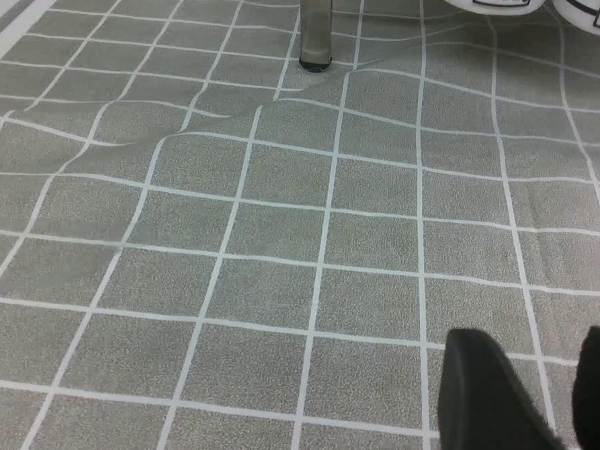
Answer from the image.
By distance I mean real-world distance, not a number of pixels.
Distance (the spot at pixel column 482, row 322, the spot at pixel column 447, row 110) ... 160 millimeters
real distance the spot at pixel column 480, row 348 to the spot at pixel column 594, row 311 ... 196 millimeters
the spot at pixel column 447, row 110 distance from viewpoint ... 377 millimeters
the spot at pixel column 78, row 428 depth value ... 226 millimeters
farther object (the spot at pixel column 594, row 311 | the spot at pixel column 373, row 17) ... the spot at pixel column 373, row 17
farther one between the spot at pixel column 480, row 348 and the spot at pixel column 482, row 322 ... the spot at pixel column 482, row 322
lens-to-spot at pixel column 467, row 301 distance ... 273 millimeters
